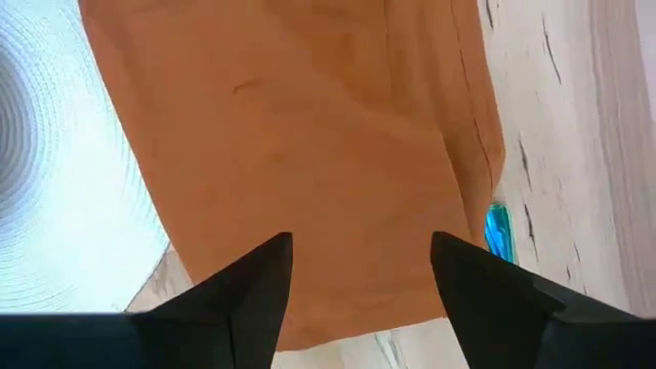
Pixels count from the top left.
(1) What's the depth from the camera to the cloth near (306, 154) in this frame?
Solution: roughly 8.4 inches
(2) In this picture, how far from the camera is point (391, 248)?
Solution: roughly 8.4 inches
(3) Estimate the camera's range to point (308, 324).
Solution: roughly 9.1 inches
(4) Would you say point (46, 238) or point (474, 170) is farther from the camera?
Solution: point (46, 238)
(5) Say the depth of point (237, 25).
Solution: roughly 8.2 inches
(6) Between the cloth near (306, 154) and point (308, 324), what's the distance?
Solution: roughly 4.6 inches
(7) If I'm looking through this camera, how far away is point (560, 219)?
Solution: roughly 8.0 inches
